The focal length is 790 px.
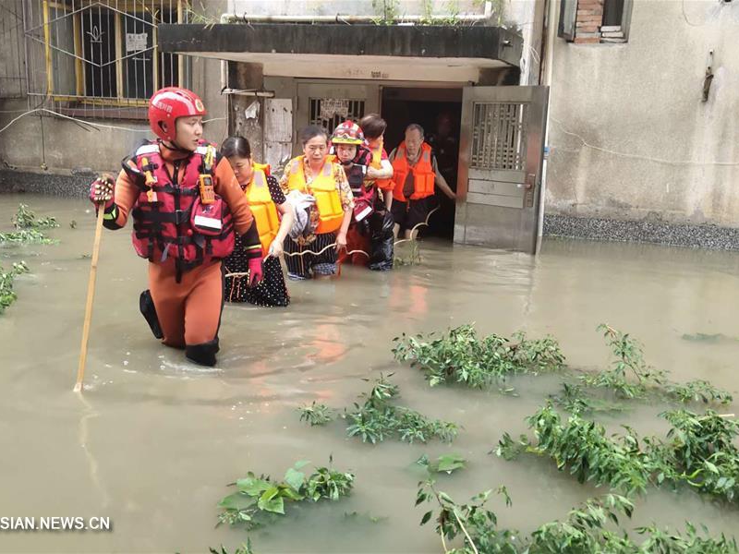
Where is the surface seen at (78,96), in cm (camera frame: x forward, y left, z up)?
(1247, 461, 286)

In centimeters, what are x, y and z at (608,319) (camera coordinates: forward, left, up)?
(658, -196, -35)

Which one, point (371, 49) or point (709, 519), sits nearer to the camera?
point (709, 519)

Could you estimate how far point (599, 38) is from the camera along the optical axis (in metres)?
10.2

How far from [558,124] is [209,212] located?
6.97m

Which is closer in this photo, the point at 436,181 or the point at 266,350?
the point at 266,350

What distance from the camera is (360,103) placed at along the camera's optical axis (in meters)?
11.3

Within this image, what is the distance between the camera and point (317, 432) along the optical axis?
4147 mm

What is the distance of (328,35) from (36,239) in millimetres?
4022

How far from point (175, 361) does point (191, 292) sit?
0.49 meters

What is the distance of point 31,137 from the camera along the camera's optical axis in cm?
1273

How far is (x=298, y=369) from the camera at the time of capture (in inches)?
201

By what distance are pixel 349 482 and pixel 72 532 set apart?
1176 millimetres

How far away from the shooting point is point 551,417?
388 centimetres

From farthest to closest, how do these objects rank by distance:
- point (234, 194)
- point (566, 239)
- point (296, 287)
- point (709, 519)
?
point (566, 239)
point (296, 287)
point (234, 194)
point (709, 519)

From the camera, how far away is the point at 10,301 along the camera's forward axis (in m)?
6.14

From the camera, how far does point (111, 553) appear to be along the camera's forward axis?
9.86ft

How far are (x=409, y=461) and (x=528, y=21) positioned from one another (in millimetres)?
6968

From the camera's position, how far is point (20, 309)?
20.0 feet

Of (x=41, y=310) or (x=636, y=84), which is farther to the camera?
(x=636, y=84)

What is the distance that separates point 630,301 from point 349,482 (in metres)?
4.53

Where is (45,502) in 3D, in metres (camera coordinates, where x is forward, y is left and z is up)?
(3.31, 1.36, -0.95)

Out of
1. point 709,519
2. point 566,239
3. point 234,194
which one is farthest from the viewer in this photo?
point 566,239
